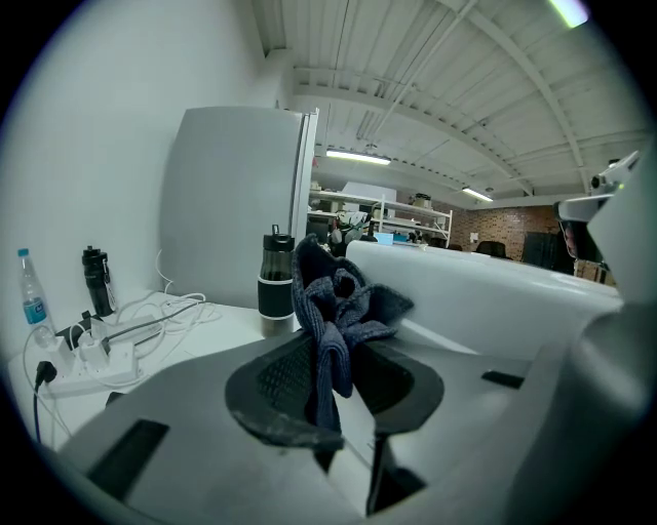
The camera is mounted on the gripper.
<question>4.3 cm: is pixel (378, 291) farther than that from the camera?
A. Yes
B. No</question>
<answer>A</answer>
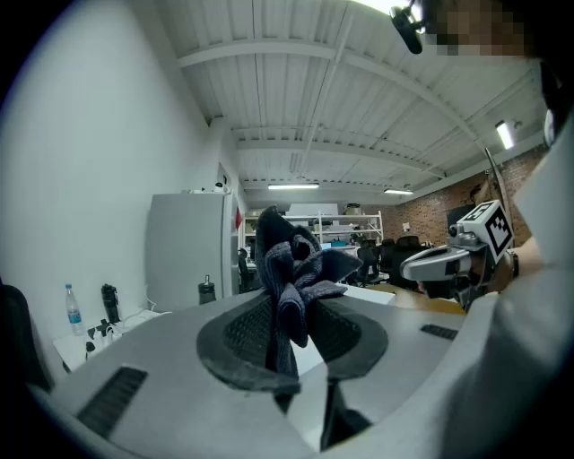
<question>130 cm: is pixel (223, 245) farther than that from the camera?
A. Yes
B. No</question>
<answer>B</answer>
